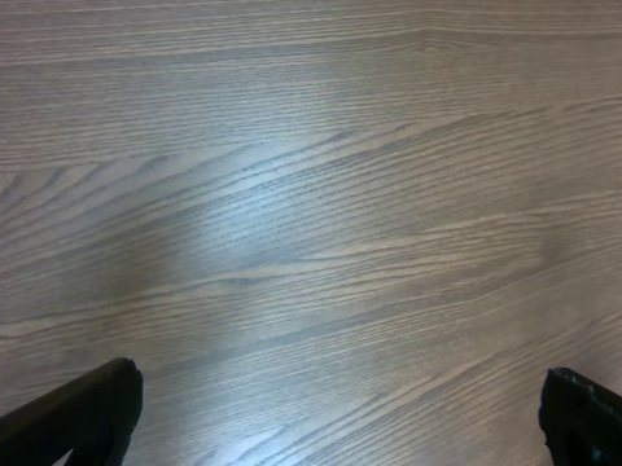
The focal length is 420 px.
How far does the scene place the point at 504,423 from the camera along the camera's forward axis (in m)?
0.493

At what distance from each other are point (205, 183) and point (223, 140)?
1.78 inches

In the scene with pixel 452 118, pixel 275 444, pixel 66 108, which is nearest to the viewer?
pixel 66 108

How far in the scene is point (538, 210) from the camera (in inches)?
19.89

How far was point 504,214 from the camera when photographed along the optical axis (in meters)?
0.493

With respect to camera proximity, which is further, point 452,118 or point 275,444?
point 452,118

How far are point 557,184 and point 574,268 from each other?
0.369 ft

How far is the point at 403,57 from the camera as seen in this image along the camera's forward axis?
1.511 feet

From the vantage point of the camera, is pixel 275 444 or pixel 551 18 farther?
pixel 551 18

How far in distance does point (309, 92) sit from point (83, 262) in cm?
26.6

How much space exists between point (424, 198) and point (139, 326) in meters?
0.318

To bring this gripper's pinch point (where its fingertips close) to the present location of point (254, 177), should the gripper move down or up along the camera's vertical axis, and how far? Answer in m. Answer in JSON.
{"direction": "up", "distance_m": 0.088}

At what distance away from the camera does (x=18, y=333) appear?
1.225 ft

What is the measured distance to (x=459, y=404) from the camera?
477 mm

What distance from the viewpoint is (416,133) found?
1.522 ft

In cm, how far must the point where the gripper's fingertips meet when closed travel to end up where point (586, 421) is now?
4.9

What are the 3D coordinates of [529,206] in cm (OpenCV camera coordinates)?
(27.1, -3.3, 50.2)

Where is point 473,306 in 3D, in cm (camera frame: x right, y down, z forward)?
(19.2, 8.6, 48.2)

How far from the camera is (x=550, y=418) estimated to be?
0.286 feet

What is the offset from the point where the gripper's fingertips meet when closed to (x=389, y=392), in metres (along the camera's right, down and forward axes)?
(0.080, 0.142, 0.361)

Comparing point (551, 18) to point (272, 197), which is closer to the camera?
point (272, 197)

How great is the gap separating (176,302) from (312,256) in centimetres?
13.7

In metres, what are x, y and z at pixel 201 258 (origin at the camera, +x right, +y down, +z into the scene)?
(-0.103, 0.024, 0.409)

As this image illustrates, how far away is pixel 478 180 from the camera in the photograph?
48.4cm

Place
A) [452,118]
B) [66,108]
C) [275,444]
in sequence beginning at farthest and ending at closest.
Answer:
[452,118] > [275,444] > [66,108]

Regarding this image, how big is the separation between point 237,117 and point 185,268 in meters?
0.154

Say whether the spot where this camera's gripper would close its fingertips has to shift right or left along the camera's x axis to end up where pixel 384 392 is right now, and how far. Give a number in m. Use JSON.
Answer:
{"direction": "right", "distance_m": 0.074}
